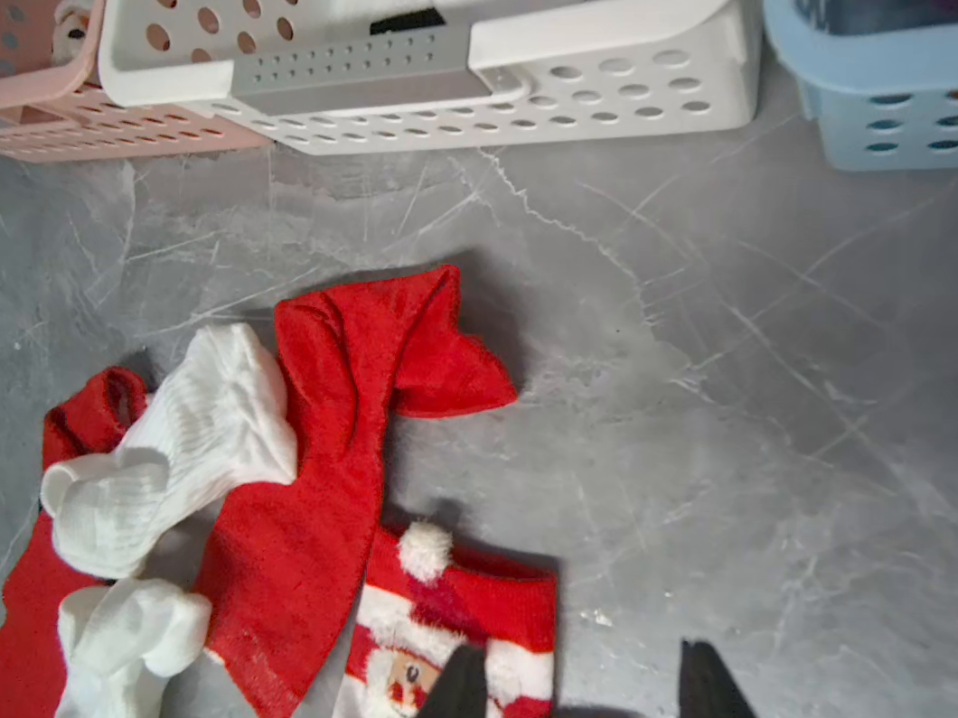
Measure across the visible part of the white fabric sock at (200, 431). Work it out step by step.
Physical size ≈ 10.2 cm
Edges: (53, 519), (284, 382)
Size in pixels = sqrt((284 - 53)^2 + (519 - 382)^2) = 269 px
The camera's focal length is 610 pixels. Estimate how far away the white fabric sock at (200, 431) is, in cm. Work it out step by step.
Depth = focal length * physical size / size in pixels = 610 * 10.2 / 269 = 23.1 cm
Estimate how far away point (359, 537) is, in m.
0.23
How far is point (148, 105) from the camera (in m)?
0.19
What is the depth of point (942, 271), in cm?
17.4
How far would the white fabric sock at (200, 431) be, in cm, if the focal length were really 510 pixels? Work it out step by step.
Depth = focal length * physical size / size in pixels = 510 * 10.2 / 269 = 19.3 cm
